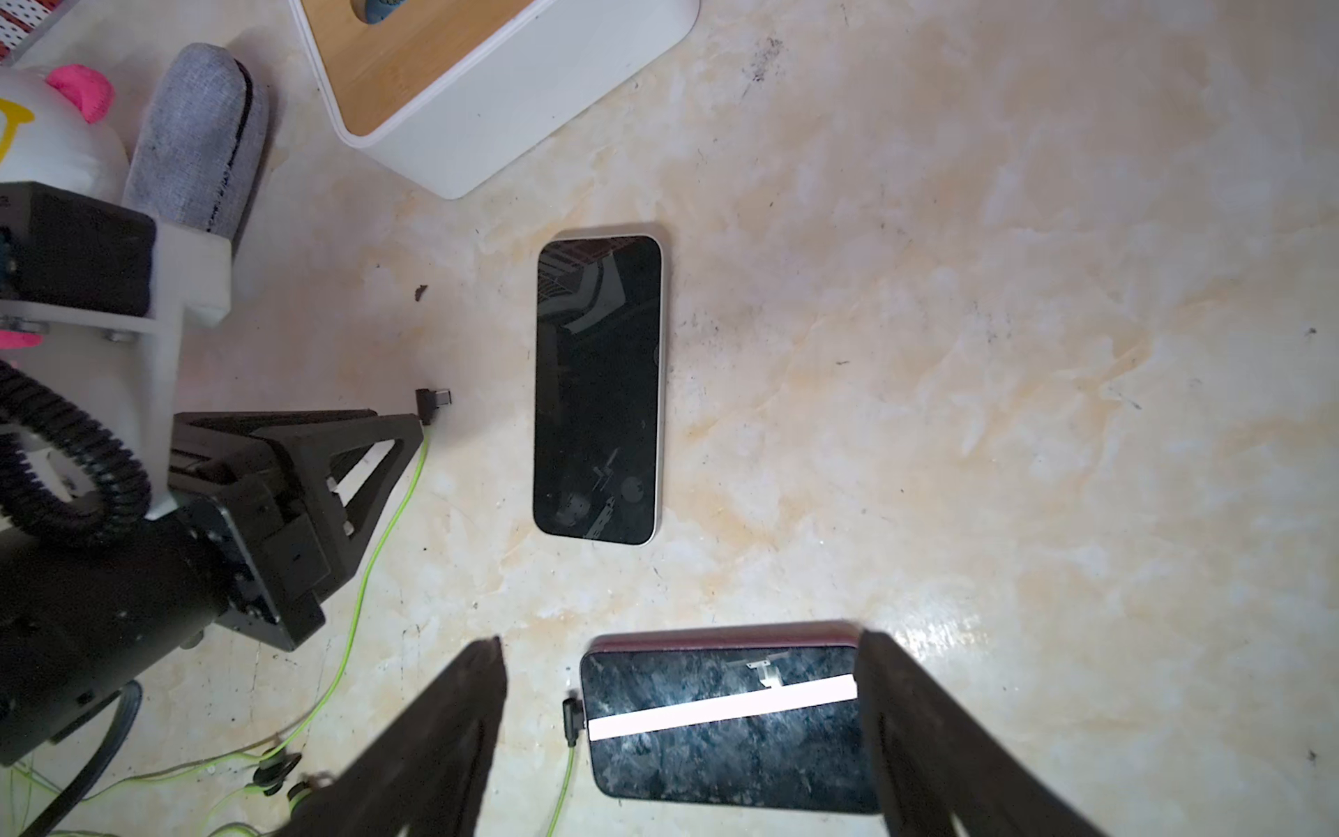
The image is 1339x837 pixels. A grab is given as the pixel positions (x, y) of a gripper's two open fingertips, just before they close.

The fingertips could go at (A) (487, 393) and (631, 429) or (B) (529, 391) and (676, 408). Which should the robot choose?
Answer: B

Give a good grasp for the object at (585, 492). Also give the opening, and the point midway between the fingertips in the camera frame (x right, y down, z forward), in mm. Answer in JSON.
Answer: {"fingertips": [[527, 375], [682, 373]], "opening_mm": 90, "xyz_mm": [-39, -19, 253]}

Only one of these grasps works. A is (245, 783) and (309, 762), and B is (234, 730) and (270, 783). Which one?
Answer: A

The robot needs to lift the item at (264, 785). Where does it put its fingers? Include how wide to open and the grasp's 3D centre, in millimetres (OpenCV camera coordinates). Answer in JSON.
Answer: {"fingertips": [[248, 769], [305, 781]], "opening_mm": 50, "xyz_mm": [-260, 221, 306]}

